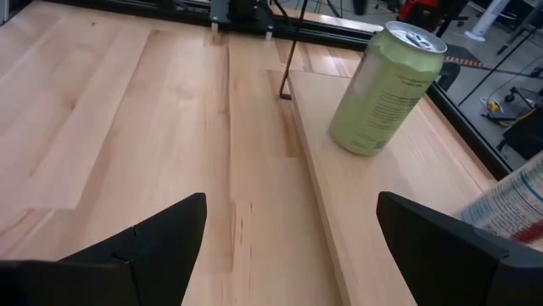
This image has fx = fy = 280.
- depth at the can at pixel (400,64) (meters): 0.219
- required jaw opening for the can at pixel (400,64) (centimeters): 6.0
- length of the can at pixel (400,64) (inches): 5.0
